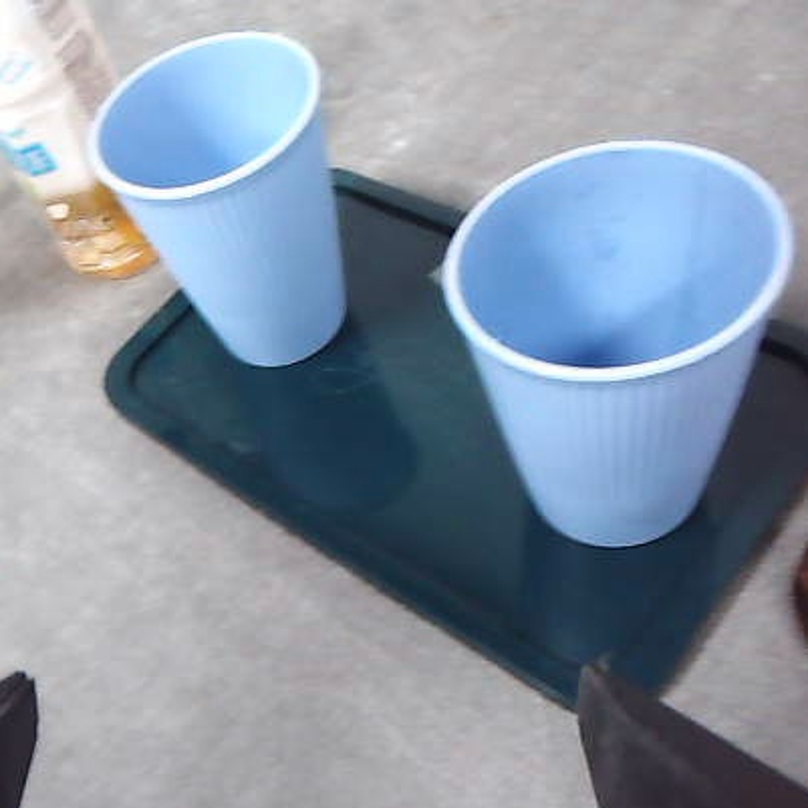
Operator: Suppose a calibration error shifted a marker from the cup to the bottle at [27, 61]. In which direction is the shift, right or left?
Robot: left
Operator: Suppose the cup is slid to the left in the camera's view while the gripper stays still. Relative to the gripper, is the cup moving away from it or toward it?
Robot: toward it
Operator: If the gripper needs to retreat from the bottle at [27, 61], does it go left or right from the camera's viewpoint?
Robot: right
